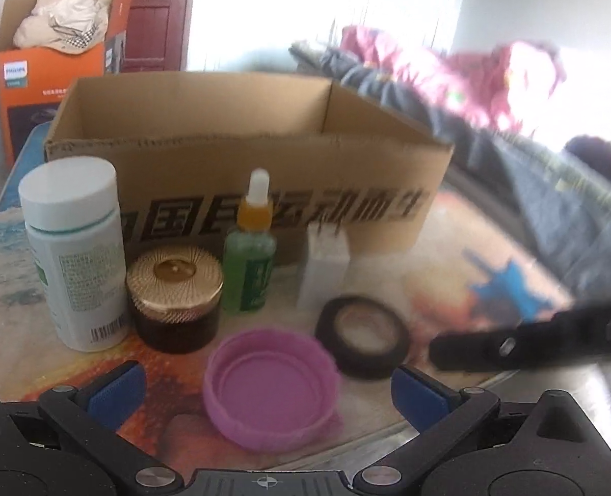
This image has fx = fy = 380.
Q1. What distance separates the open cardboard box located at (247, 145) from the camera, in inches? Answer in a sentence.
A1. From the viewpoint of this photo, the open cardboard box located at (247, 145) is 9 in away.

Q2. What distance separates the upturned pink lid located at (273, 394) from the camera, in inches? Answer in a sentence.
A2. From the viewpoint of this photo, the upturned pink lid located at (273, 394) is 8 in away.

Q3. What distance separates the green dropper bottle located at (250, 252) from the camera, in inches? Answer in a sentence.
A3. From the viewpoint of this photo, the green dropper bottle located at (250, 252) is 9 in away.

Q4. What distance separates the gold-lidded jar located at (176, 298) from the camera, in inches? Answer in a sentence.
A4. From the viewpoint of this photo, the gold-lidded jar located at (176, 298) is 7 in away.

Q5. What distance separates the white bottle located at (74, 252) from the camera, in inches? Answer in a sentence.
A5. From the viewpoint of this photo, the white bottle located at (74, 252) is 6 in away.

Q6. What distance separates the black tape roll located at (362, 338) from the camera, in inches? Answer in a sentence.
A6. From the viewpoint of this photo, the black tape roll located at (362, 338) is 9 in away.

